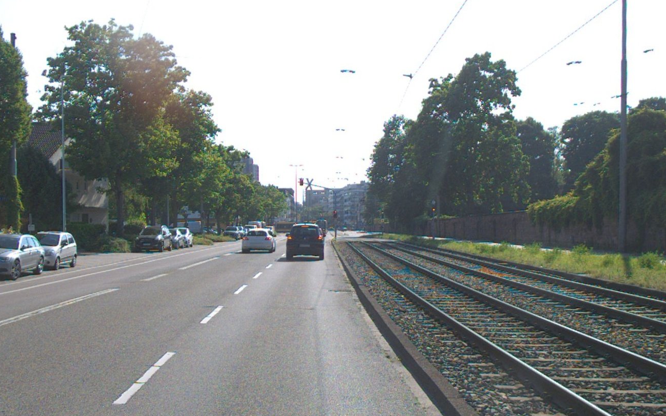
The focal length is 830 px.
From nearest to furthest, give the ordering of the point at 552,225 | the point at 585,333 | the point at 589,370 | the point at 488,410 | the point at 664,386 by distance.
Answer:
the point at 488,410 < the point at 664,386 < the point at 589,370 < the point at 585,333 < the point at 552,225

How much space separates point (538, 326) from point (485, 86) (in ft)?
211

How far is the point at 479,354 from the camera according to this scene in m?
10.2

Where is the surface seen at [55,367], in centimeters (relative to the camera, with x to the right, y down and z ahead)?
(-303, 166, 886)

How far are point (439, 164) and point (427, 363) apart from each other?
7098 centimetres

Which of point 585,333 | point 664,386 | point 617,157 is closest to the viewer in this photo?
point 664,386

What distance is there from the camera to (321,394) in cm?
770

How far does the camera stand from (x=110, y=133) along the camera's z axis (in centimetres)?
5707

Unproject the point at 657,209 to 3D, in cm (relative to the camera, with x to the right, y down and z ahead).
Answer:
(1338, 6, 3472)

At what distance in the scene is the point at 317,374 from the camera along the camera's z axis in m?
8.76

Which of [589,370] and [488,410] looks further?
[589,370]

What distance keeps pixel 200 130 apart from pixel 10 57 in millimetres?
27862

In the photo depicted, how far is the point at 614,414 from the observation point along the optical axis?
6.27 metres

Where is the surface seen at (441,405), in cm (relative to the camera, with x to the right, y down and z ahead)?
(98, 169, 741)

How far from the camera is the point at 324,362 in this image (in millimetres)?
9584

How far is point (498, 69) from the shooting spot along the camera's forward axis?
7838 centimetres

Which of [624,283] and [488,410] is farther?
[624,283]

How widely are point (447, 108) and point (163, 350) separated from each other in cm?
6958

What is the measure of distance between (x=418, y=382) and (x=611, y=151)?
33542 millimetres

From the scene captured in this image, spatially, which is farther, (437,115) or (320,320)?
(437,115)

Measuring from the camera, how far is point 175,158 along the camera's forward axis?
69145mm

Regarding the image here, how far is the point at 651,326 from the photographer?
12844 mm

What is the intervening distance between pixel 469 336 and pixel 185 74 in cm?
4876
